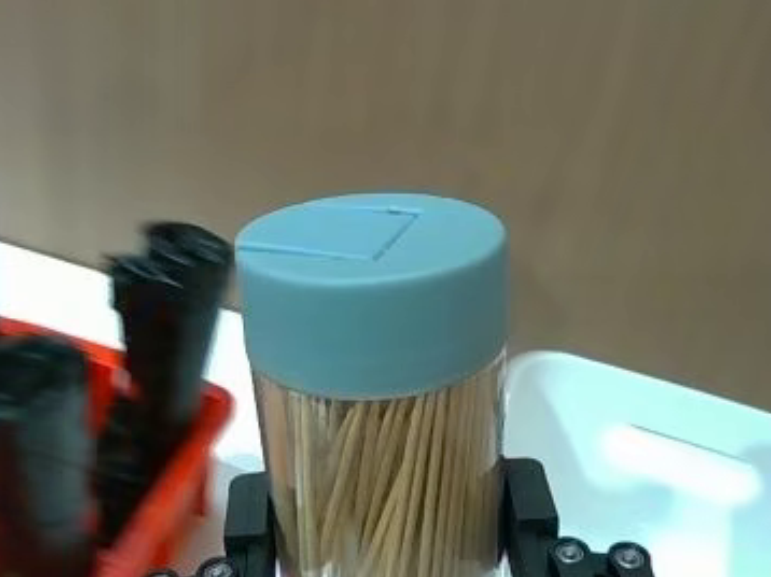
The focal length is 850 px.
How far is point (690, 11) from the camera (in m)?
0.443
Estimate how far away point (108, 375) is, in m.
0.443
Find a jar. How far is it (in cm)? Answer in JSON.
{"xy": [375, 291], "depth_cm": 11.8}
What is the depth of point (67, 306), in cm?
59.1
